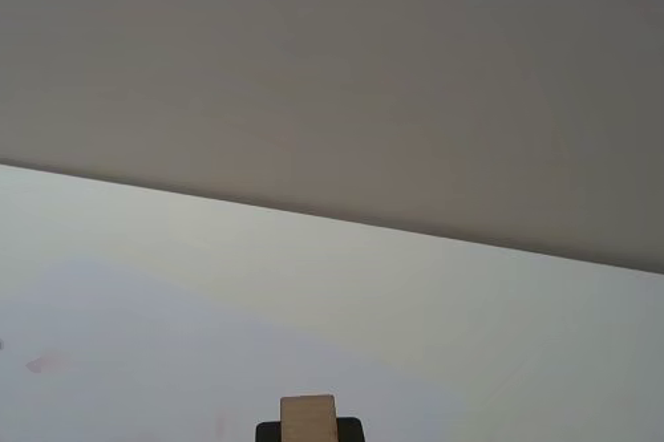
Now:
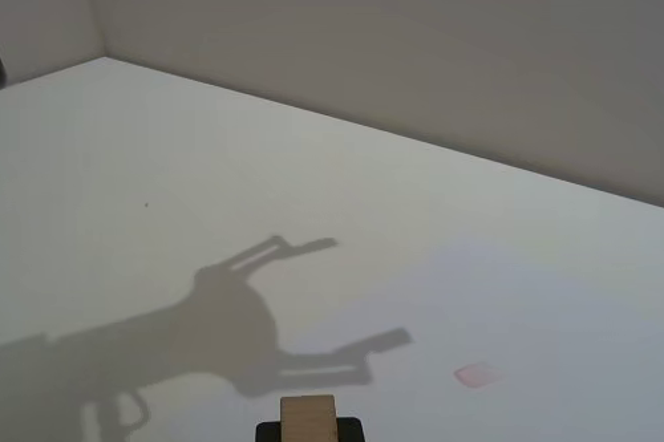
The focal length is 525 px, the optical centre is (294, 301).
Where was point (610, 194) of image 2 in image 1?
[201, 200]
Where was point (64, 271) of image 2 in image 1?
out of view
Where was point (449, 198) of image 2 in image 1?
[76, 224]
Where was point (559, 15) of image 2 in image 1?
[114, 73]
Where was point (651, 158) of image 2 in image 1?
[215, 170]
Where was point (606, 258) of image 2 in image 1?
[178, 252]
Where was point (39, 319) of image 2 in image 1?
out of view
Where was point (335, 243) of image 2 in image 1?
out of view
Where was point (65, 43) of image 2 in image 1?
out of view
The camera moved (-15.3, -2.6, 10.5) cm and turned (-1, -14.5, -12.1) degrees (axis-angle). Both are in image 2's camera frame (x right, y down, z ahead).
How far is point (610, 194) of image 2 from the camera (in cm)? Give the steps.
In image 1: (201, 200)
Lens distortion: small
Without the rotation = (201, 200) rotated by (1, 14.5, 12.1) degrees = (358, 188)
Disparity in x = 358 − 610 = -252 px
Pixels from centre = 358 − 294 = 64 px
Depth = (focal length × move right − pixels from centre × move ahead) ÷ disparity = (525 × (-15.3) − 64 × 10.5) ÷ (-252) = (-8032.5 − 672) ÷ (-252) = -8704.5 ÷ (-252) = 34.5 cm
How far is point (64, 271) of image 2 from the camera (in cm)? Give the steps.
In image 1: out of view, so can't triangulate
Depth ≈ 31.1 cm
